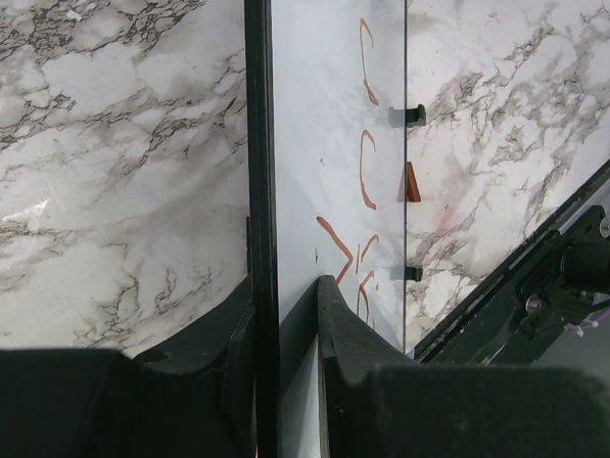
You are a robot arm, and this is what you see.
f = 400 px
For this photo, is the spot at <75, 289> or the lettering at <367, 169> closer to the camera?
the lettering at <367, 169>
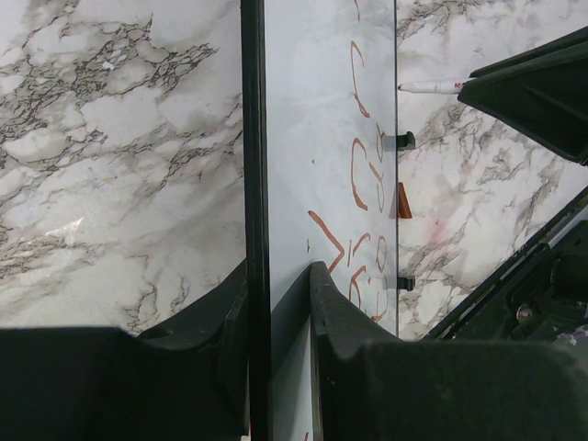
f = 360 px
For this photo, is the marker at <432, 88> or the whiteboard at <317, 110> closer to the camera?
the whiteboard
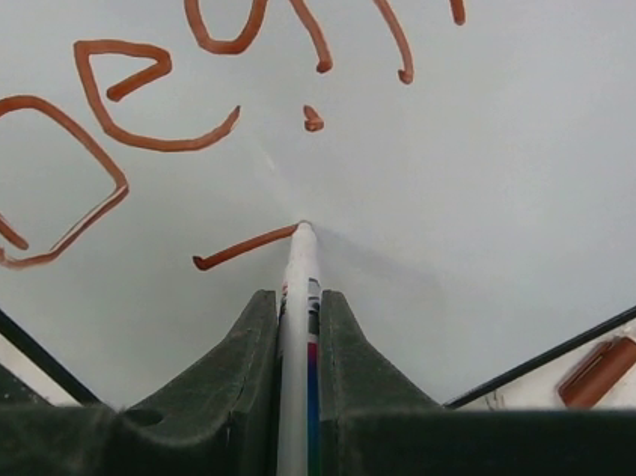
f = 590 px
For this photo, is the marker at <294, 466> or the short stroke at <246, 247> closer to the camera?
the marker
